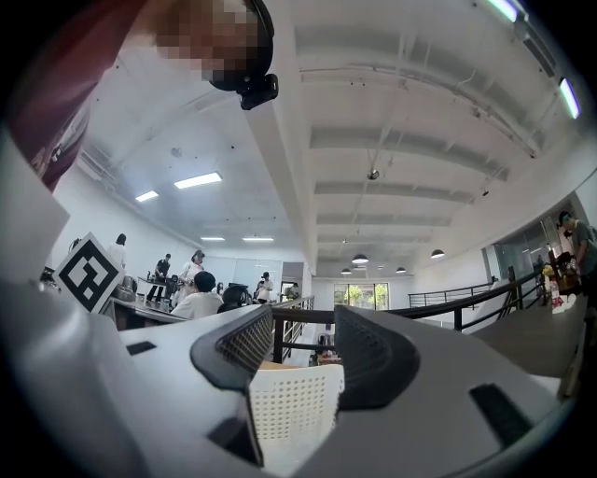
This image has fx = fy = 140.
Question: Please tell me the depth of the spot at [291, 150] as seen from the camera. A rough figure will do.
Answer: roughly 1.3 m

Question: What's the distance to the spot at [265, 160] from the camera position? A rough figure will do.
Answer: roughly 1.1 m

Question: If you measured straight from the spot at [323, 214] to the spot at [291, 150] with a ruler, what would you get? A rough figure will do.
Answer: roughly 3.6 m

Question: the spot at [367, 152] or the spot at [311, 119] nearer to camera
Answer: the spot at [311, 119]

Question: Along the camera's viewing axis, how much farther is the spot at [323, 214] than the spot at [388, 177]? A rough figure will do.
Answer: roughly 1.7 m

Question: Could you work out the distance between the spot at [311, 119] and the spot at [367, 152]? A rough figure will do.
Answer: roughly 1.3 m

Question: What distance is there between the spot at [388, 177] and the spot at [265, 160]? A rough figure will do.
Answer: roughly 3.2 m

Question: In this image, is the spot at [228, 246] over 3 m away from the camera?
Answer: yes

